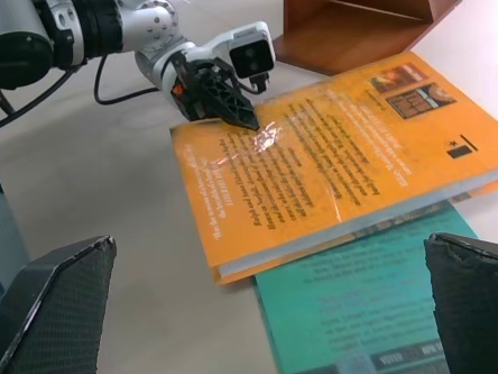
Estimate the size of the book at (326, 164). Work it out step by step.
Physical size: about 25.7 cm
Opposite edges: (191, 208), (486, 113)
Size in pixels = sqrt((486 - 191)^2 + (208 - 113)^2) = 310 px
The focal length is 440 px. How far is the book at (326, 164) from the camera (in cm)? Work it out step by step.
Depth = focal length * physical size / size in pixels = 440 * 25.7 / 310 = 36.5 cm
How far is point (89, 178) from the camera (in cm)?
44.0
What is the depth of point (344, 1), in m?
0.645
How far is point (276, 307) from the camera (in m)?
0.303
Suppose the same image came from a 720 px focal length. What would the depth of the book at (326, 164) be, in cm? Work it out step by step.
Depth = focal length * physical size / size in pixels = 720 * 25.7 / 310 = 59.7 cm
